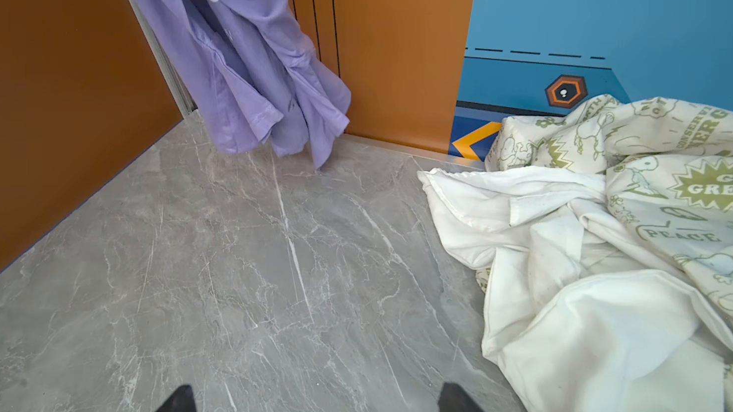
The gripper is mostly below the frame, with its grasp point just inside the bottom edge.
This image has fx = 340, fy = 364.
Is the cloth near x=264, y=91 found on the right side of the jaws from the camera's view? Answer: No.
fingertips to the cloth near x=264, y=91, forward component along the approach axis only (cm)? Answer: Roughly 38.5 cm.
